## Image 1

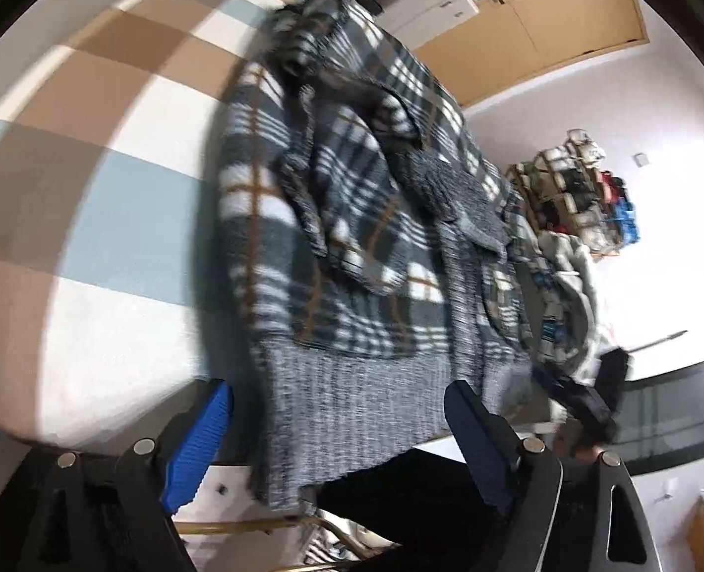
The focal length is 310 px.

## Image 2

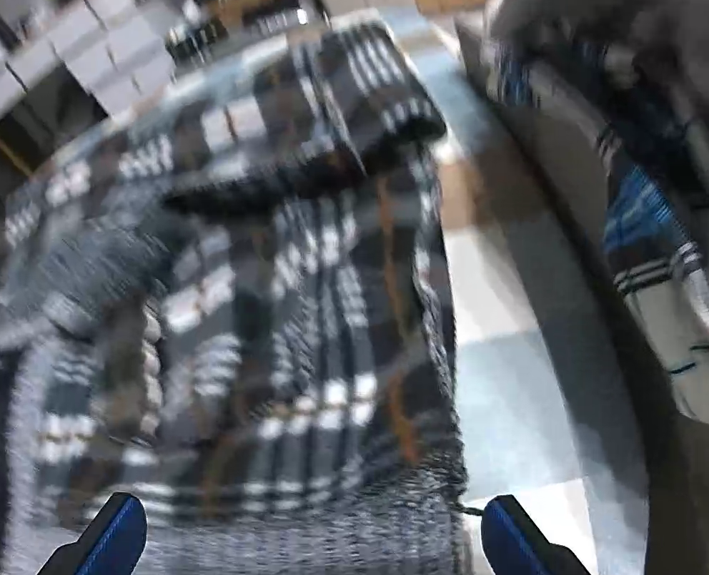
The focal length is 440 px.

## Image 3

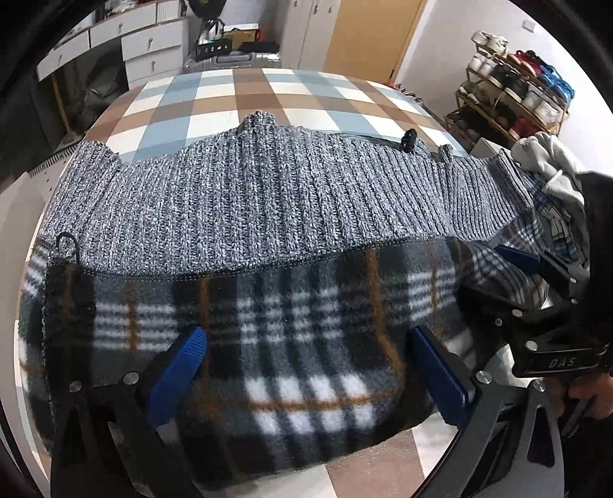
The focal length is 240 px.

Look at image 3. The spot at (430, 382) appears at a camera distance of 82 mm.
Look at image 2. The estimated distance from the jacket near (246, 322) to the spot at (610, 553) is 169 mm.
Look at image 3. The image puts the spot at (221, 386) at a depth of 86 mm.
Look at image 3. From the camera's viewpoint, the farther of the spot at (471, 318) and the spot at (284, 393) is the spot at (471, 318).
